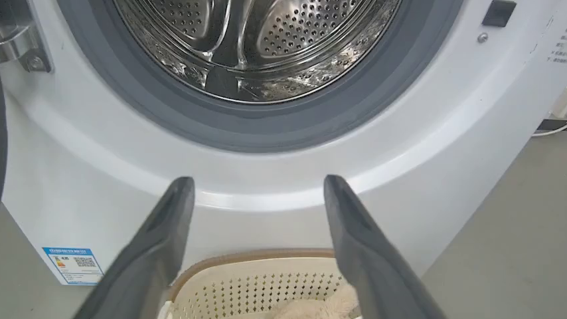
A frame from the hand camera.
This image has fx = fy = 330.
depth to the spot at (422, 84)	33.1 cm
the spot at (198, 306) or the spot at (40, 119) nearer camera	the spot at (40, 119)
distance the spot at (422, 84) to the spot at (51, 196)	43.2 cm
